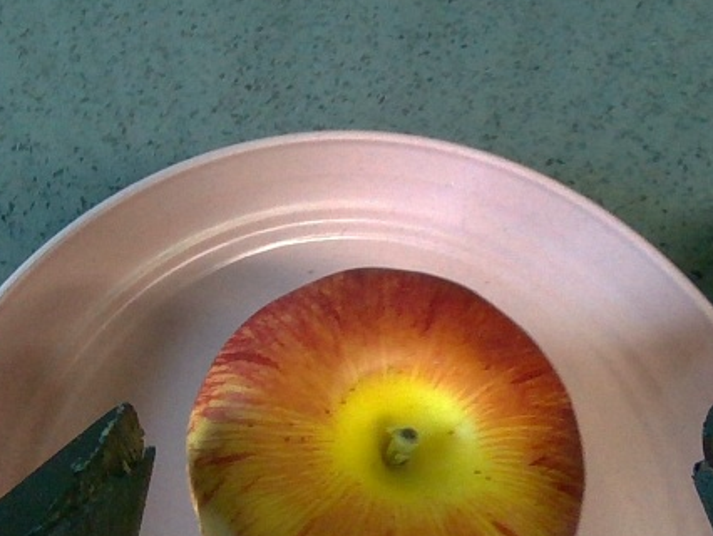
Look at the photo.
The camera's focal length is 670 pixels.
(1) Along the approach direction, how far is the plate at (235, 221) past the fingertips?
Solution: about 3.3 inches
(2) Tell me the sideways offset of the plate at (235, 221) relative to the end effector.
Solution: left: 1.6 inches
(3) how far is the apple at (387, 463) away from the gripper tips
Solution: about 0.3 inches
